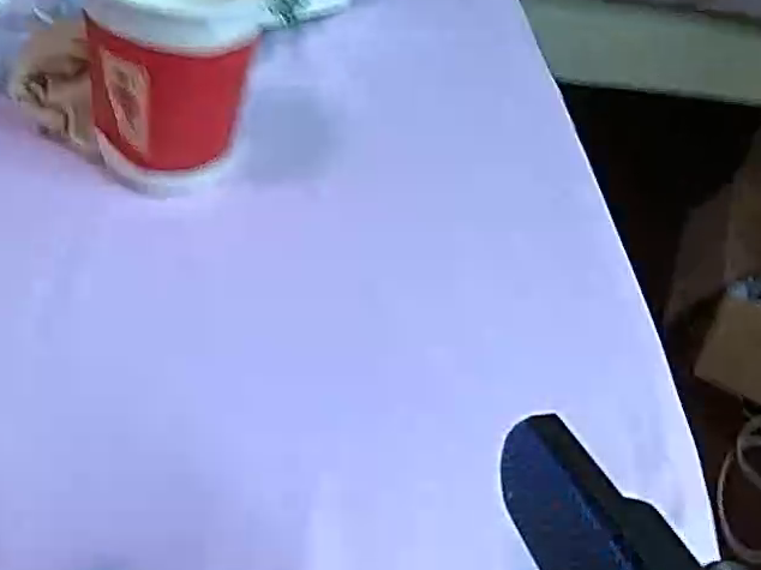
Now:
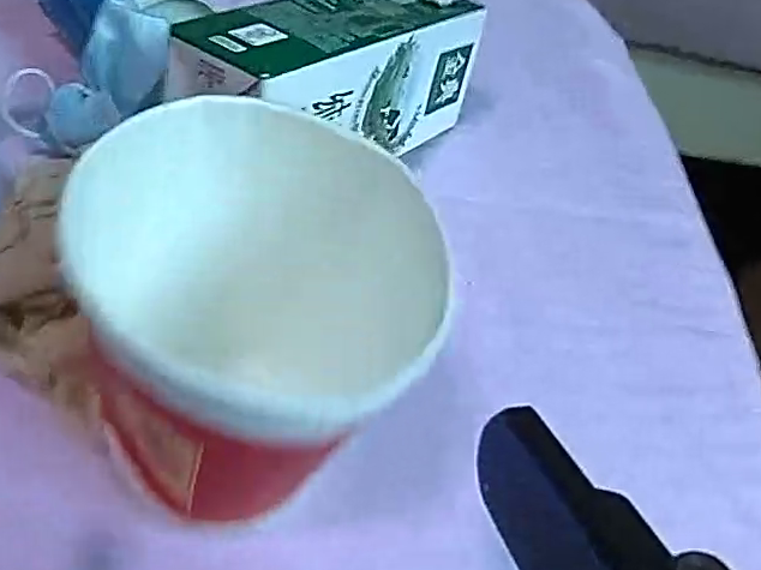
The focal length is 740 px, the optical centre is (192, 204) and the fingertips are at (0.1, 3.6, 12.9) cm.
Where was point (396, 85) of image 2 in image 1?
out of view
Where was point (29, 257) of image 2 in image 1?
[52, 44]
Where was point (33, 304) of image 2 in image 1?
[54, 71]
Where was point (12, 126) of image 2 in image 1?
[36, 15]
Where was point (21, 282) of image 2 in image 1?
[47, 54]
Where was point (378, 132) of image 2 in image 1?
out of view
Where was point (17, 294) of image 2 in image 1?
[44, 64]
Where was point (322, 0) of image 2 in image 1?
out of view
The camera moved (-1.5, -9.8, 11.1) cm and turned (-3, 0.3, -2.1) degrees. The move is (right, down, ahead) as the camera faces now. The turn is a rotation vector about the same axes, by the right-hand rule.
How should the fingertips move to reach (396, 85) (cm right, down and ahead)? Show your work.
Same point in image 1: out of view, so can't triangulate
Depth ≈ 23.0 cm
Right of the camera ≈ 6.6 cm
Down from the camera ≈ -3.8 cm
Offset = (right, down, depth) - fingertips = (6.6, -3.8, 23.0) - (0.1, 3.6, 12.9) = (6.5, -7.4, 10.1) cm
If I closed now, would that point be between the fingertips? no
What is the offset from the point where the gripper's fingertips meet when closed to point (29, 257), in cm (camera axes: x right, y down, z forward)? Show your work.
Same point in image 1: (52, 44)
Lens distortion: small
Without the rotation = (52, 44) rotated by (3, -0.3, 2.1) degrees = (53, -2)
Parallax in y = -2 - 257 = -259 px
Pixels from centre = -2 - 204 = -206 px
Depth = (focal length × move down - pixels from centre × move ahead) / parallax = (740 × (-9.8) - (-206) × 11.1) / (-259) = (-7252 - (-2286.6)) / (-259) = -4965.4 / (-259) = 19.2 cm
Right of the camera = (x - centre x) × depth / focal length = (29 - 192) × 19.2 / 740 = -4.2 cm
Down from the camera = (y - centre y) × depth / focal length = (257 - 204) × 19.2 / 740 = 1.4 cm
Offset = (right, down, depth) - fingertips = (-4.2, 1.4, 19.2) - (0.1, 3.6, 12.9) = (-4.3, -2.2, 6.3) cm
If I closed now, would that point be between the fingertips? no
